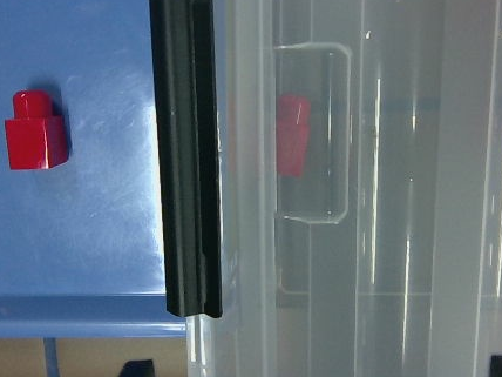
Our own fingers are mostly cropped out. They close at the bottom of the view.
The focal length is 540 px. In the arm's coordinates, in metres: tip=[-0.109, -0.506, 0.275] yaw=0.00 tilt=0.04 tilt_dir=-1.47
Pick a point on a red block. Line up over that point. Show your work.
Red block: pixel (36, 141)
Going straight down, the gripper lands at: (293, 195)
Gap right in the picture ≈ -0.186 m
Gap up in the picture ≈ 0.049 m
Picture right, in the arm's axes = (cos(yaw), sin(yaw)) = (cos(0.00), sin(0.00)) = (1.000, 0.000)
Picture up, in the arm's axes = (-sin(yaw), cos(yaw)) = (0.000, 1.000)
Move = gap right × picture right + gap up × picture up = -0.186 × (1.000, 0.000) + 0.049 × (0.000, 1.000) = (-0.186, 0.049) m
Goal = tip + move = (-0.109, -0.506) + (-0.186, 0.049) = (-0.295, -0.457) m
Distance to move = √((-0.186)² + 0.049²) = 0.192 m
Lined up to begin with (within 0.02 m)? 0.192 ≥ 0.02, so no
